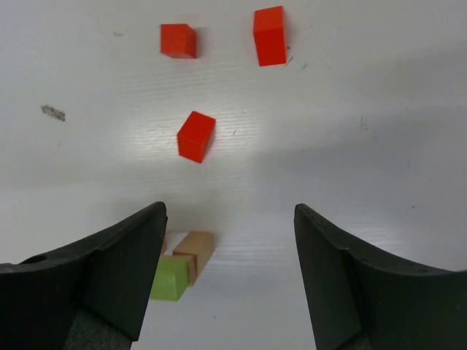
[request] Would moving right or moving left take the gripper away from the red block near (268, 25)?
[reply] left
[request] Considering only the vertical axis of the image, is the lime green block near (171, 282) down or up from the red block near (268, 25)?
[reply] down
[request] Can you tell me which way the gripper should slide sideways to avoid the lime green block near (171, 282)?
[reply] right
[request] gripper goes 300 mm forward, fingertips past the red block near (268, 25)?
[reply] yep
